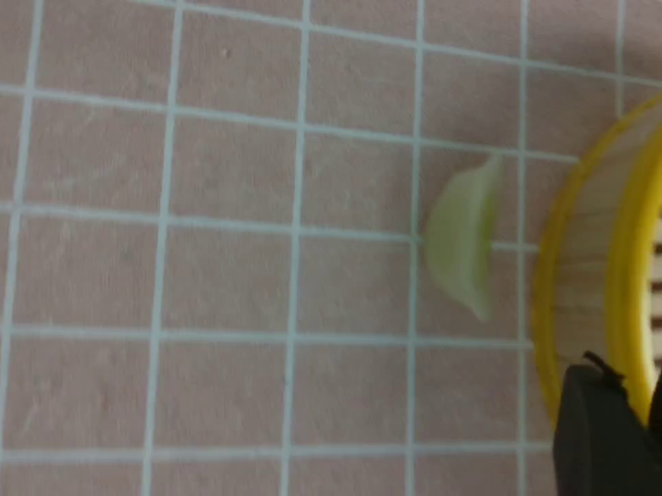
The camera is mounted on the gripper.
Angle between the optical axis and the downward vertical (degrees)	12 deg
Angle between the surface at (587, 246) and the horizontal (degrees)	85 deg
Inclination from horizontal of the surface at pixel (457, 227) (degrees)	1 deg
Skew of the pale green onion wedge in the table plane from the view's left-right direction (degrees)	83 deg
